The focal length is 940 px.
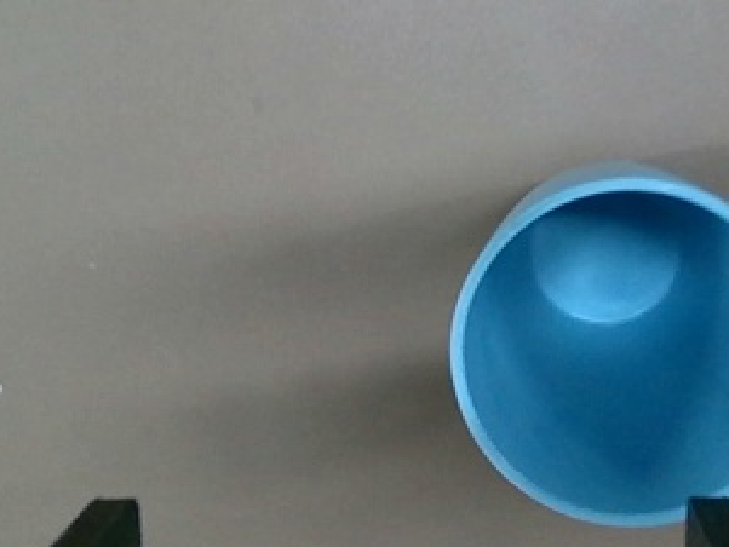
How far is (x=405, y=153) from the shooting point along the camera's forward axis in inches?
10.84

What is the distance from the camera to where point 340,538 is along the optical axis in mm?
312

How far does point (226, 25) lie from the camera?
0.902 ft

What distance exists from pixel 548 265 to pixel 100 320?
0.139m

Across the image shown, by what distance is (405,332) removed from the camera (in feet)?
0.951

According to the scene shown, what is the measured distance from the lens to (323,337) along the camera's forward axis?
0.966 feet

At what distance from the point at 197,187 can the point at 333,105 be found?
49 millimetres

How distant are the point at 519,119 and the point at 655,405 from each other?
8.8cm

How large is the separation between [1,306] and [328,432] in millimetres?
109

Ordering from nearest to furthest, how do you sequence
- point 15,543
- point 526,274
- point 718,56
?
1. point 718,56
2. point 526,274
3. point 15,543

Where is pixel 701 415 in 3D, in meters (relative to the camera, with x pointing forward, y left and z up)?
(0.239, -0.087, -0.037)

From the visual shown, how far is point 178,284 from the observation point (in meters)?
0.298

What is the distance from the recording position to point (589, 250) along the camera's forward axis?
280 millimetres

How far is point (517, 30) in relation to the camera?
10.28 inches

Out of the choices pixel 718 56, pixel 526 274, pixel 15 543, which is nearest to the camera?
pixel 718 56

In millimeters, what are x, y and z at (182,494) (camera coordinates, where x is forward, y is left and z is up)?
(317, 57, -69)

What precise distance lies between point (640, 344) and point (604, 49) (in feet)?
0.284

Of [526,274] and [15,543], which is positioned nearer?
[526,274]

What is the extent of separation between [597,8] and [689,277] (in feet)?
0.272

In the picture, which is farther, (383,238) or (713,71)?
(383,238)

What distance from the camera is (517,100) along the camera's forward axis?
0.266m

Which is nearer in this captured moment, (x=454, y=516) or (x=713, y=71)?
(x=713, y=71)

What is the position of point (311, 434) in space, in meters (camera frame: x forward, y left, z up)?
(0.304, 0.016, -0.049)
